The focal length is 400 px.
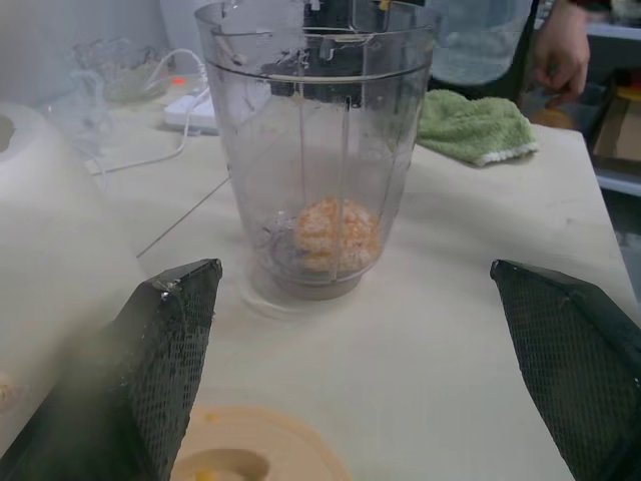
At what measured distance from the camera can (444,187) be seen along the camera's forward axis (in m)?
0.41

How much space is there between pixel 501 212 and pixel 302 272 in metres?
0.22

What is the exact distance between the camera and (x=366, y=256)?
10.79 inches

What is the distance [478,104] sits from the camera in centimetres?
50.8

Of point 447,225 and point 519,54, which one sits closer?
point 447,225

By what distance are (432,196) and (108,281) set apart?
0.31 metres

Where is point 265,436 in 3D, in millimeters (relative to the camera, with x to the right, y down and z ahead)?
(-24, 89, 178)

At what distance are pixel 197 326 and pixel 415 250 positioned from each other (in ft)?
0.87

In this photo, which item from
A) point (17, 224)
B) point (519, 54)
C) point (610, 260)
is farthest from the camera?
point (519, 54)

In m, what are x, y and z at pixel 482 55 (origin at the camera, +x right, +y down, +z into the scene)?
(0.258, -0.292, 0.610)

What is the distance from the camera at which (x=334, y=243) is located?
24.8 centimetres

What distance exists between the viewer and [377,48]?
0.17m

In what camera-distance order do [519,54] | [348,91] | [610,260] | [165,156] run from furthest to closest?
[519,54] → [165,156] → [610,260] → [348,91]

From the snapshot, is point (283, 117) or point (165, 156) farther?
point (165, 156)

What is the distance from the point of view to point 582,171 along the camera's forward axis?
0.45 meters

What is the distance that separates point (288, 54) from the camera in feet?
0.55

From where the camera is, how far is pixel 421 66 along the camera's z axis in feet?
0.63

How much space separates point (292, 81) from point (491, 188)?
0.31 meters

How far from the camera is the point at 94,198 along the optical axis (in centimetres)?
17.1

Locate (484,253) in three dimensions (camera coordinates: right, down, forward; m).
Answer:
(0.138, 0.010, 0.324)

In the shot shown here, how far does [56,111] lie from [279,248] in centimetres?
37.8

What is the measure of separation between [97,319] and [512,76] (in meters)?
0.70

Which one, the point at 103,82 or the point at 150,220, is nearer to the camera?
the point at 150,220
